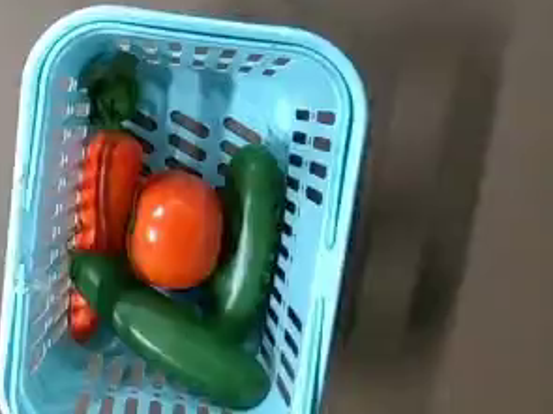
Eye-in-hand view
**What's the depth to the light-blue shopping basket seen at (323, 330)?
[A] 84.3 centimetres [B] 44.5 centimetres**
[B] 44.5 centimetres

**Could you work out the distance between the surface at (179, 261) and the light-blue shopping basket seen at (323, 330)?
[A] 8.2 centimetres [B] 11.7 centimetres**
[B] 11.7 centimetres

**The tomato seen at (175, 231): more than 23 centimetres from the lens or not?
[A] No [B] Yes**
[B] Yes

